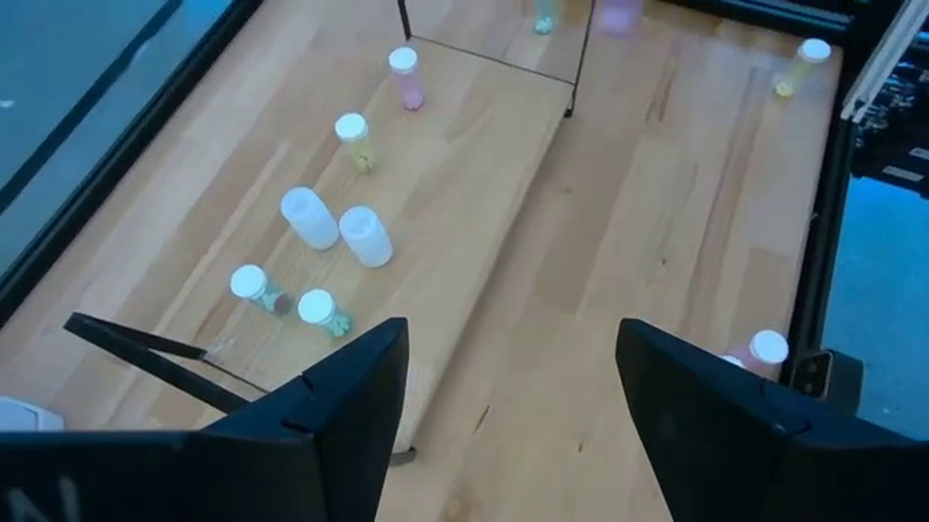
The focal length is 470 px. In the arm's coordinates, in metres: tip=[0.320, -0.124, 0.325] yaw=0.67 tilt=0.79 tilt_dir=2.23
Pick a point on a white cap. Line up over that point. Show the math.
White cap: at (250, 280)
Going straight down, the gripper lands at: (477, 447)
Offset right in the picture ≈ -0.178 m
Offset up in the picture ≈ 0.115 m
Picture right, in the arm's axes = (cos(yaw), sin(yaw)) = (cos(0.67), sin(0.67)) = (0.784, 0.621)
Picture up, in the arm's axes = (-sin(yaw), cos(yaw)) = (-0.621, 0.784)
Move = offset right · picture right + offset up · picture up = -0.178 · (0.784, 0.621) + 0.115 · (-0.621, 0.784) = (-0.211, -0.020) m
Target = tip + move = (0.320, -0.124) + (-0.211, -0.020) = (0.109, -0.144) m
Distance to move = √((-0.211)² + (-0.020)²) = 0.212 m
Lined up before moving (within 0.02 m)? 0.212 ≥ 0.02, so no
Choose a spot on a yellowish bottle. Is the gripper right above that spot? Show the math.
Yellowish bottle: at (350, 123)
Going straight down, the gripper lands at: (477, 447)
Offset right in the picture ≈ -0.114 m
Offset up in the picture ≈ 0.261 m
Picture right, in the arm's axes = (cos(yaw), sin(yaw)) = (cos(0.67), sin(0.67)) = (0.784, 0.621)
Picture up, in the arm's axes = (-sin(yaw), cos(yaw)) = (-0.621, 0.784)
Move = offset right · picture right + offset up · picture up = -0.114 · (0.784, 0.621) + 0.261 · (-0.621, 0.784) = (-0.251, 0.134) m
Target = tip + move = (0.320, -0.124) + (-0.251, 0.134) = (0.069, 0.010) m
Distance to move = √((-0.251)² + 0.134²) = 0.285 m
Lined up (within 0.02 m)? 0.285 ≥ 0.02, so no
